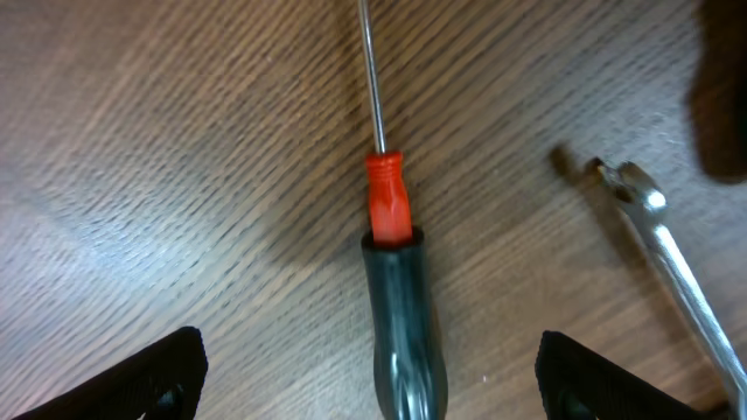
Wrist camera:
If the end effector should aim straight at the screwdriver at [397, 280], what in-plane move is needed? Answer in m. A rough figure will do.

0.01 right / 0.01 up

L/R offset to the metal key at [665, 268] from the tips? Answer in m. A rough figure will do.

0.09 right

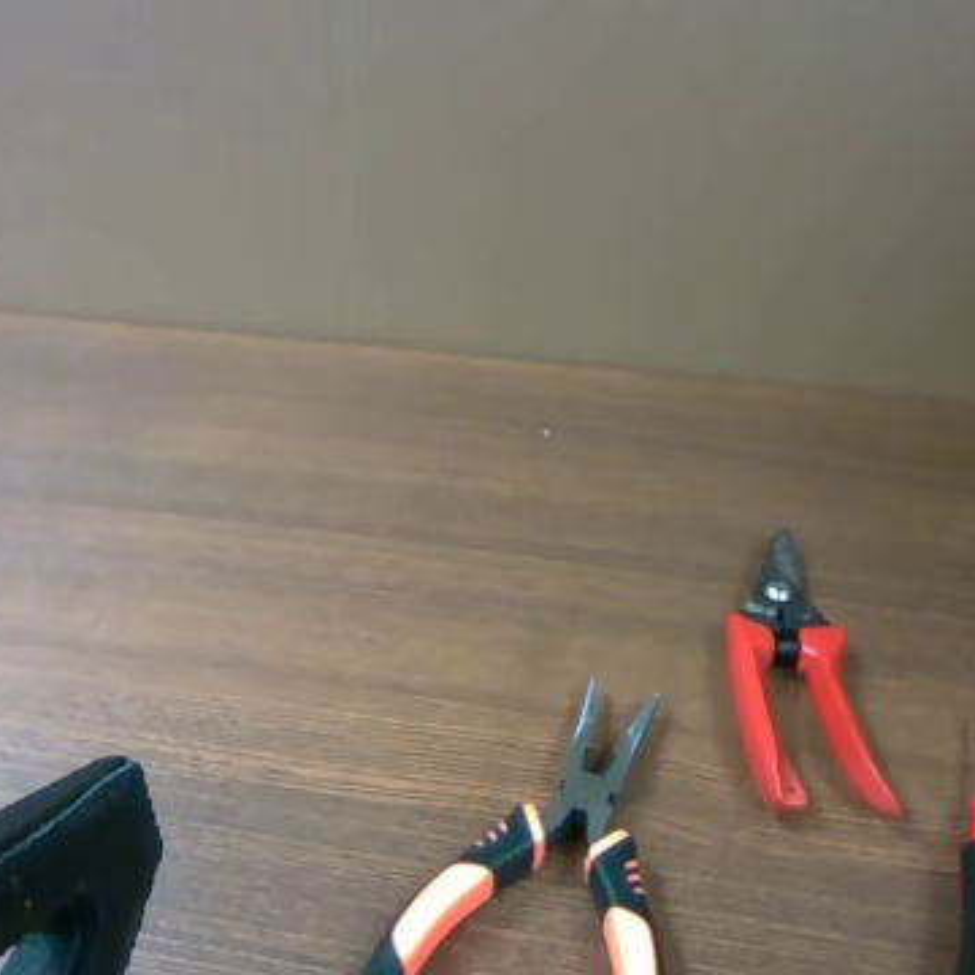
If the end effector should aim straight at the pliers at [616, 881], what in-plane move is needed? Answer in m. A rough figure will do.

0.01 right / 0.15 down

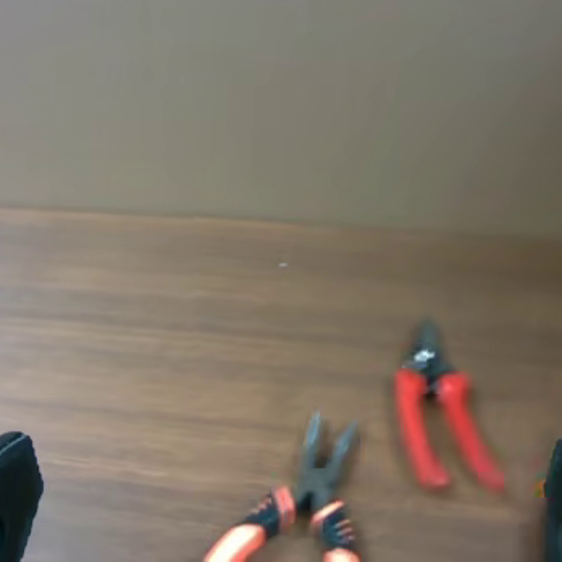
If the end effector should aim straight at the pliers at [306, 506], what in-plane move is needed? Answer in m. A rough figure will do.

0.01 right / 0.17 down

